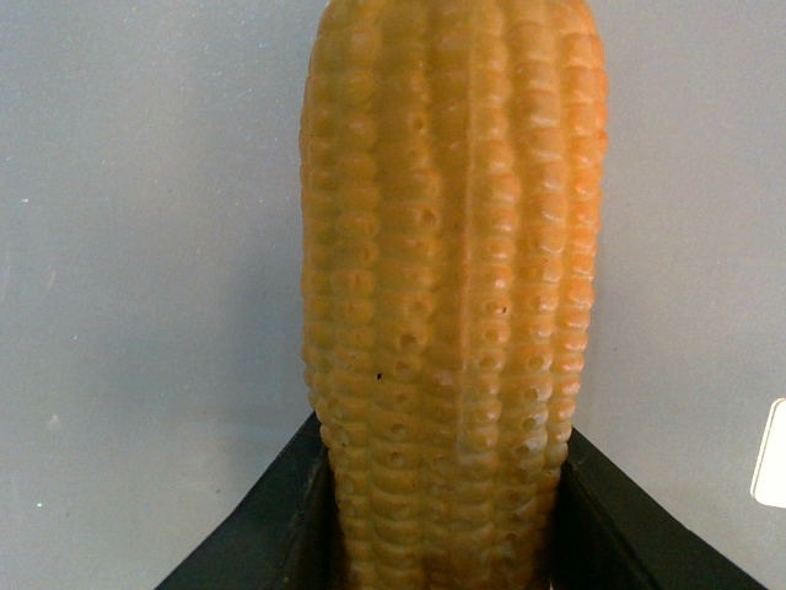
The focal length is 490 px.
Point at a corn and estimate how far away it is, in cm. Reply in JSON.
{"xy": [453, 246], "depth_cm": 6.4}
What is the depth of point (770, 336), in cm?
11.4
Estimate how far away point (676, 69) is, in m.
0.110
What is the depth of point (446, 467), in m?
0.068
